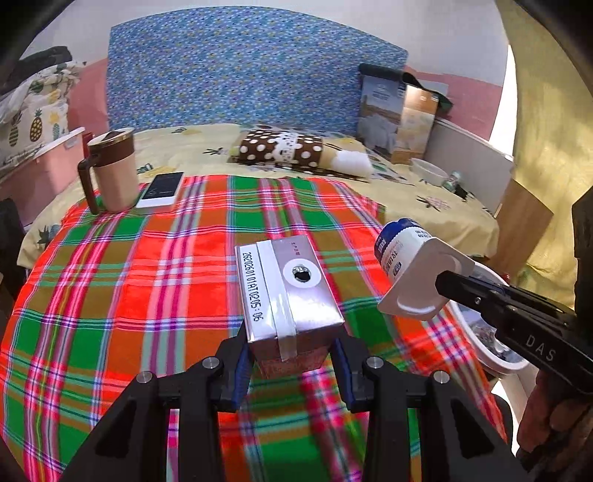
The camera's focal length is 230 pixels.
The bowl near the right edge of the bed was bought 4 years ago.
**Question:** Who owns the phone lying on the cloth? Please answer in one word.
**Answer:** Unknown

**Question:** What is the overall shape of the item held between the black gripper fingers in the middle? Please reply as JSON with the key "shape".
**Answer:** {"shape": "rectangular box"}

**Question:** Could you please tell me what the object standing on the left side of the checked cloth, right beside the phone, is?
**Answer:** It is a mug with a handle and a lid.

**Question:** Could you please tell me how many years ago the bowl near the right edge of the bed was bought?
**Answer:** 4 years ago

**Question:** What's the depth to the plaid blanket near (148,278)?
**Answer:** 21.9 centimeters

